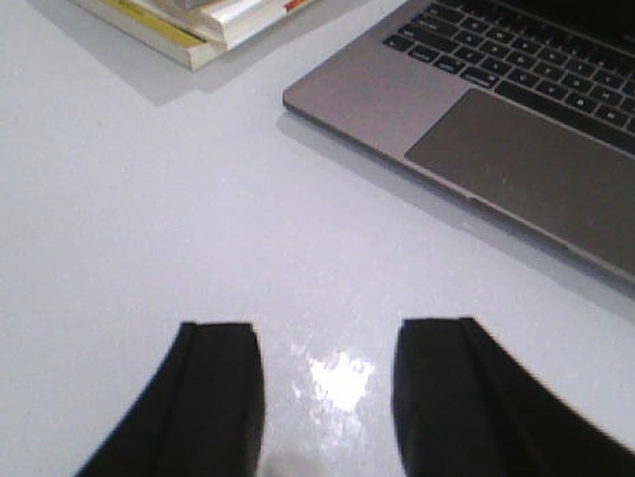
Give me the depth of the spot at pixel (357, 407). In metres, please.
0.276 m.
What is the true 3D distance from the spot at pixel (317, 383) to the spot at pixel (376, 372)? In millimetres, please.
25 mm.
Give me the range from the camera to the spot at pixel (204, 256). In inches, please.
12.5 in.
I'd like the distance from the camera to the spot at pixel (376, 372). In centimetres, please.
28.7 cm.
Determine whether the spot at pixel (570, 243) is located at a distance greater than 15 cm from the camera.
Yes.
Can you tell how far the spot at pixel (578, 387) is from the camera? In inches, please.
11.5 in.
